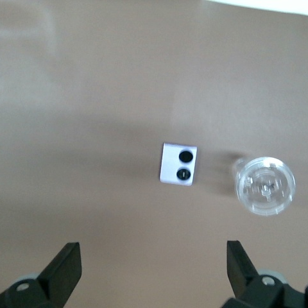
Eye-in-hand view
Which is at a greater distance from the camera, point (227,291) or point (298,10)? Answer: point (227,291)
Which is at a greater distance from the camera, point (263,208) or the phone located at (177,165)? Answer: phone located at (177,165)
How far away does point (236,132) sit from the point where this was shot in centimetres? Leave out the unit. Answer: 53.7
For this image, determine the depth of point (163,31). (in centimetres) Leave out the unit. Answer: 53.0
Is point (187,107) less than 100 cm away from where the picture was taken? Answer: yep
